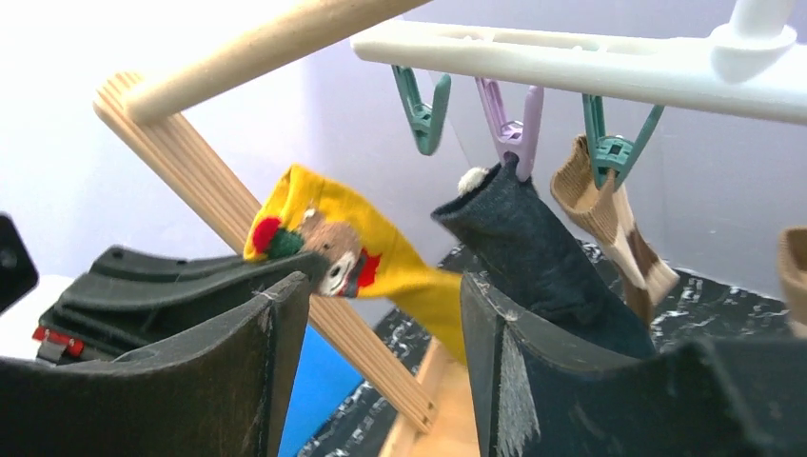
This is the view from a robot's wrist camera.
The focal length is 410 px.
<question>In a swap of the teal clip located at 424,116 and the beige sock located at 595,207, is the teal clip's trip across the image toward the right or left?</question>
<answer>Right</answer>
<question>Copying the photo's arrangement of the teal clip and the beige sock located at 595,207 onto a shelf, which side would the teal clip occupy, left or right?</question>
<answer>Left</answer>
